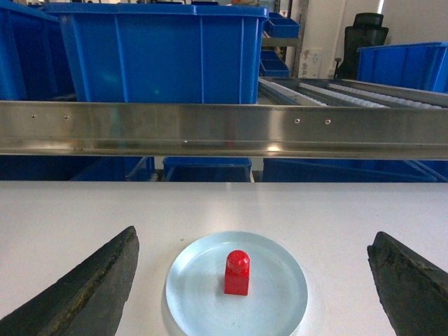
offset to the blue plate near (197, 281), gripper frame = 55 millimeters left / 245 millimeters down / 174 millimeters forward
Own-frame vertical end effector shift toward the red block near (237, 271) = down
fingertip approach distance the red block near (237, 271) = 159 millimeters
